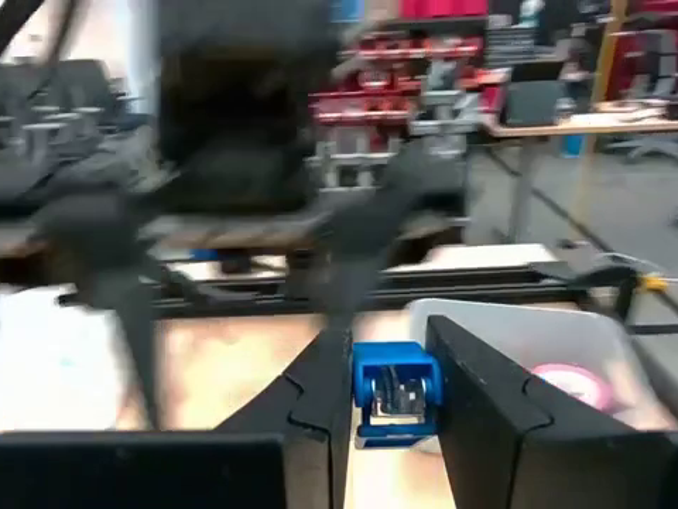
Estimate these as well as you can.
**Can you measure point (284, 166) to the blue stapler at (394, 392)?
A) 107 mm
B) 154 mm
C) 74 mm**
A

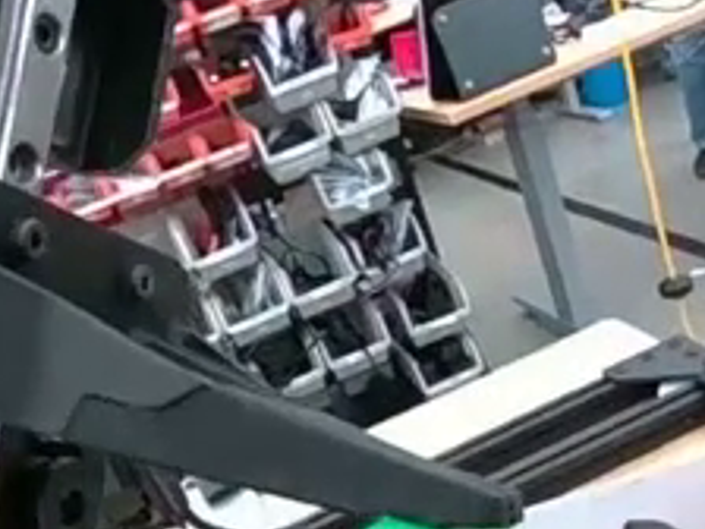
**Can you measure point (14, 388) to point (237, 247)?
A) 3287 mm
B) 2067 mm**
B

